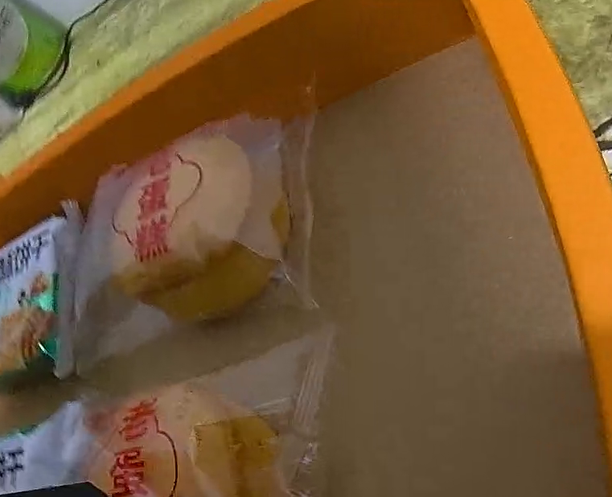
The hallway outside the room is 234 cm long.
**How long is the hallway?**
The hallway is 234 cm long.

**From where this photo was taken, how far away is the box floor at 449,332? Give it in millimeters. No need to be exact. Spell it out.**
One hundred eighty-three millimetres.

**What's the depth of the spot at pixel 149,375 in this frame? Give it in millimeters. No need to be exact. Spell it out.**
Two hundred forty-four millimetres.

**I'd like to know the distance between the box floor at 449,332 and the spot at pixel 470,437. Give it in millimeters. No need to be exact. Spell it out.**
Thirty-four millimetres.

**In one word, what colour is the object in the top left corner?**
Green

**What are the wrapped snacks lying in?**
They are lying in a box with orange sides.

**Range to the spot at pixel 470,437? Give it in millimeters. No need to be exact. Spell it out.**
One hundred sixty-five millimetres.

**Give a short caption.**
Packaged snacks seen from above

